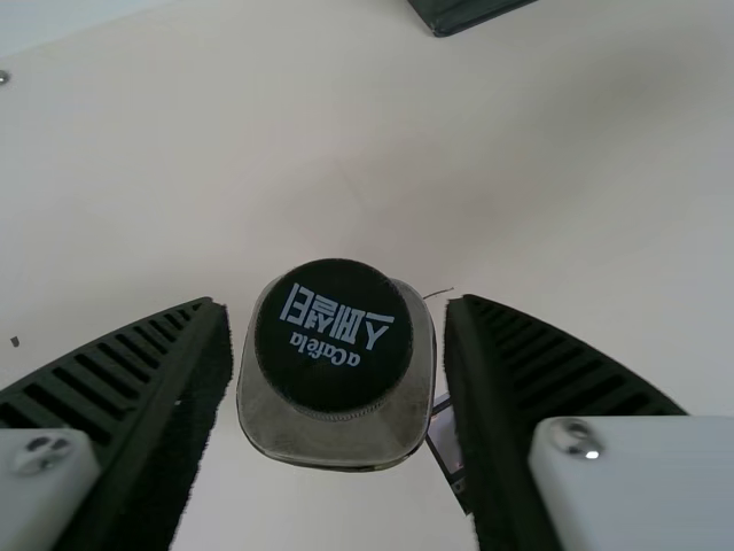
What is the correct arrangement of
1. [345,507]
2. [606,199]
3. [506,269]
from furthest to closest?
[606,199] > [506,269] > [345,507]

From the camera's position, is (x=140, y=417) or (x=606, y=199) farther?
(x=606, y=199)

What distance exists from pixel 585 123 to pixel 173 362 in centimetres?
34.9

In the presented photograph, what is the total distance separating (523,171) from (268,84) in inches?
7.95

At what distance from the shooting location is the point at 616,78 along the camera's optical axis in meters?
0.36

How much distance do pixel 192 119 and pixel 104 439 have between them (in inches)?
11.85

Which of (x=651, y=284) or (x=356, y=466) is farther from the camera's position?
(x=651, y=284)

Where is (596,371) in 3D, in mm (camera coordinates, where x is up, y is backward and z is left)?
(-20, -87, -45)

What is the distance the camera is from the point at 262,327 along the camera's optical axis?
0.11 meters

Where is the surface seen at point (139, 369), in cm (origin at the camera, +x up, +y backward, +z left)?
(-2.0, -8.9, 4.6)

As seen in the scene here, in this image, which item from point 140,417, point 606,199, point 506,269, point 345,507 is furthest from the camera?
point 606,199

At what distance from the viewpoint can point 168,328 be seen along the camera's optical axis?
10.4cm

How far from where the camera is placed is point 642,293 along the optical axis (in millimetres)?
295

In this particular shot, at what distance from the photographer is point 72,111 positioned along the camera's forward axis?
0.32 metres

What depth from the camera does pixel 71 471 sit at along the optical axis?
0.200 ft

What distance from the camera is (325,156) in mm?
320

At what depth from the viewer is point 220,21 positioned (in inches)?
14.19

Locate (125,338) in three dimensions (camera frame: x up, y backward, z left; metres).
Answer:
(-0.015, -0.098, 0.053)

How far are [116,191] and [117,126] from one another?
0.05 meters

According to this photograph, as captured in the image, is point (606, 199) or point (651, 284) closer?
point (651, 284)

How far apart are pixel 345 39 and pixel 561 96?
0.582 feet

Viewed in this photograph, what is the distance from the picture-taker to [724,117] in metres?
0.35
